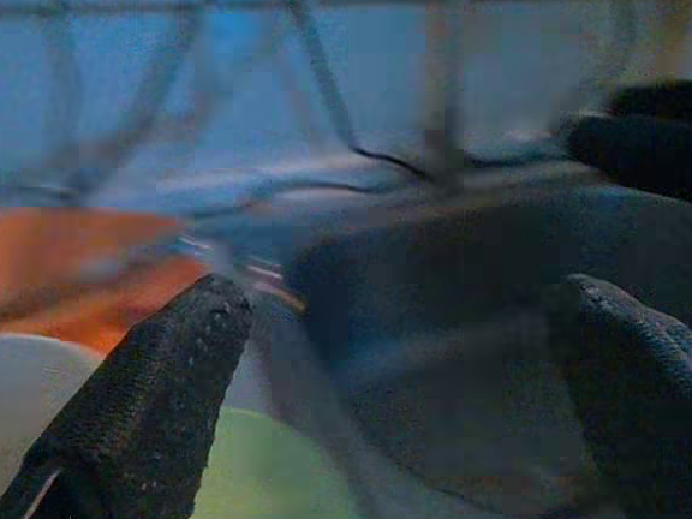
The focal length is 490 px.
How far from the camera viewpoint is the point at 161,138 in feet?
1.542

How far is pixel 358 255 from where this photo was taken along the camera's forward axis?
48.9 centimetres

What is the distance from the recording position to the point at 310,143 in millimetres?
530

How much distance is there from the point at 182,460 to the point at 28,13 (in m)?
0.451

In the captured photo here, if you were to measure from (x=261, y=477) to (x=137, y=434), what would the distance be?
14.1 cm

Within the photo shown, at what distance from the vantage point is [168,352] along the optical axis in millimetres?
71

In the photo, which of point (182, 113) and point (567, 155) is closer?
point (182, 113)

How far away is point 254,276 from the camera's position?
1.250 feet

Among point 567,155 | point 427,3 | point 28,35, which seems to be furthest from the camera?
point 567,155

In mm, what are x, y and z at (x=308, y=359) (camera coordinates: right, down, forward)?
(-22, 59, 282)

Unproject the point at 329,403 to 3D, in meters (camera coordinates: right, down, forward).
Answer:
(-0.008, 0.073, 0.247)

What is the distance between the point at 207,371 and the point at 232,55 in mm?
443

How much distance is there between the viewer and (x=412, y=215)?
50.6 centimetres

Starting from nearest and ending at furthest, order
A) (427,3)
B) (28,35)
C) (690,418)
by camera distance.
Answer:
(690,418)
(28,35)
(427,3)

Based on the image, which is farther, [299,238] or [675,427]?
[299,238]

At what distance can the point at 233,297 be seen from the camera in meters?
0.093

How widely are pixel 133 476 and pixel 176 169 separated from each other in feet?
1.537

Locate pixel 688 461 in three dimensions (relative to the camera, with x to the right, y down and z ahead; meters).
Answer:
(0.046, 0.027, 0.063)

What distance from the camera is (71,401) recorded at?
0.065 metres

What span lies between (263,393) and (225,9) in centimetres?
35.3

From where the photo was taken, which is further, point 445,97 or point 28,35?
point 445,97

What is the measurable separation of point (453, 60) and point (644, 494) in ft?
1.822

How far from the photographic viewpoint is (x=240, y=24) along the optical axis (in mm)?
450
